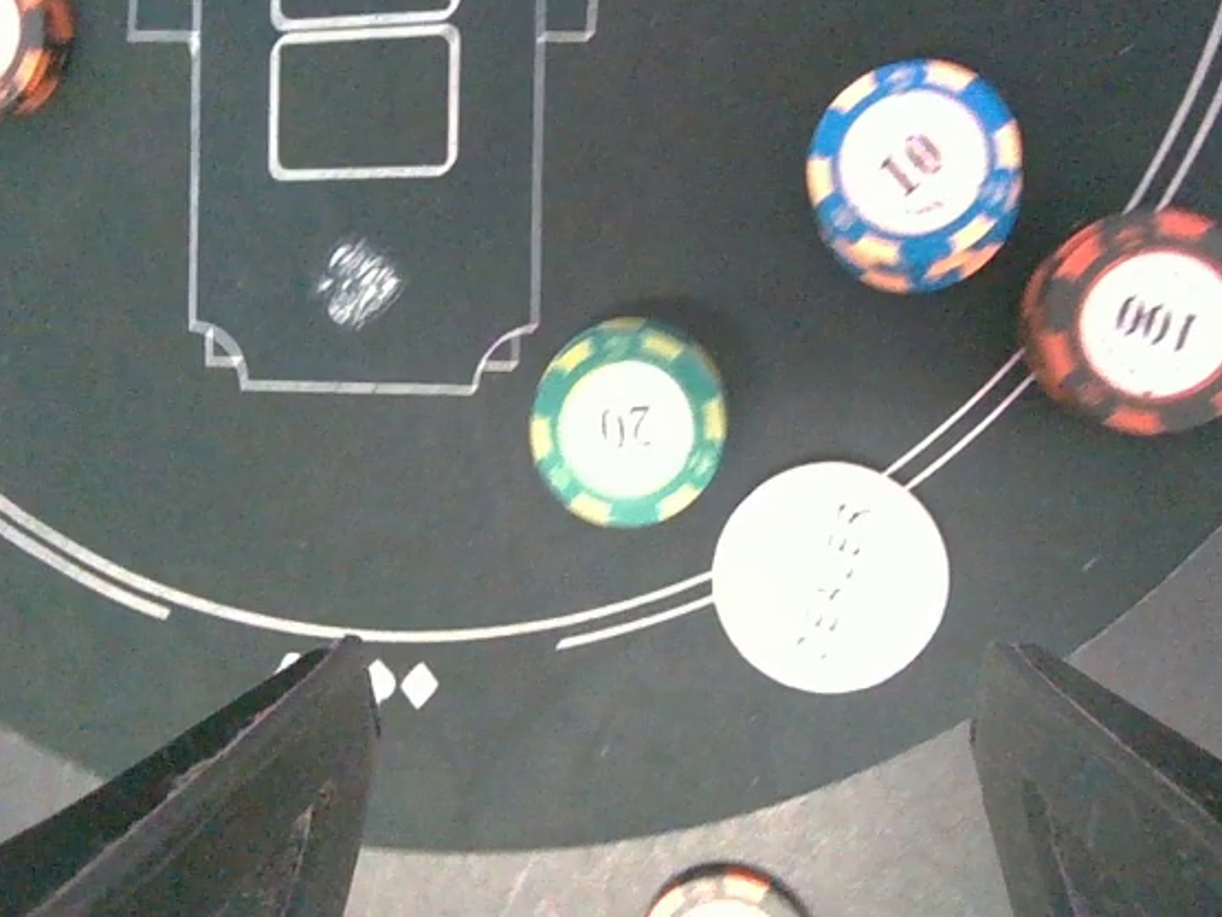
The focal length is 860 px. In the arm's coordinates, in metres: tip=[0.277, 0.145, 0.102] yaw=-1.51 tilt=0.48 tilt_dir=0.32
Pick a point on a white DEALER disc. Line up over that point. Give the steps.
White DEALER disc: pixel (827, 559)
Spot straight below the gripper: (728, 552)
Gap right in the picture ≈ 0.020 m
Gap up in the picture ≈ -0.001 m
Picture right, in the arm's axes = (cos(yaw), sin(yaw)) = (cos(-1.51), sin(-1.51)) = (0.061, -0.998)
Picture up, in the arm's axes = (-sin(yaw), cos(yaw)) = (0.998, 0.061)
Move = gap right * picture right + gap up * picture up = 0.020 * (0.061, -0.998) + (-0.001) * (0.998, 0.061) = (0.000, -0.020) m
Goal = tip + move = (0.277, 0.145) + (0.000, -0.020) = (0.277, 0.125) m
Length of the move = sqrt(0.000^2 + (-0.020)^2) = 0.02000 m
Lined up before moving (within 0.02 m)? 0.02000 >= 0.02, so no
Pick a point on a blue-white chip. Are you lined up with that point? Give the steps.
Blue-white chip: pixel (915, 148)
Spot straight below the gripper: (728, 552)
Gap right in the picture ≈ 0.038 m
Gap up in the picture ≈ 0.082 m
Picture right, in the arm's axes = (cos(yaw), sin(yaw)) = (cos(-1.51), sin(-1.51)) = (0.061, -0.998)
Picture up, in the arm's axes = (-sin(yaw), cos(yaw)) = (0.998, 0.061)
Move = gap right * picture right + gap up * picture up = 0.038 * (0.061, -0.998) + 0.082 * (0.998, 0.061) = (0.084, -0.033) m
Goal = tip + move = (0.277, 0.145) + (0.084, -0.033) = (0.361, 0.112) m
Length of the move = sqrt(0.084^2 + (-0.033)^2) = 0.090 m
Lined up (within 0.02 m)? 0.090 >= 0.02, so no
